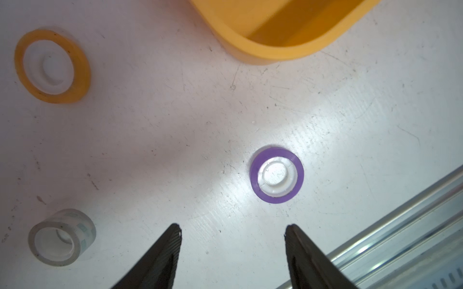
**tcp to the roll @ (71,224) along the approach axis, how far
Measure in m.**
~0.041 m

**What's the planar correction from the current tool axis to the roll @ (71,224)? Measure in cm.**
15.1 cm left, then 4.5 cm down

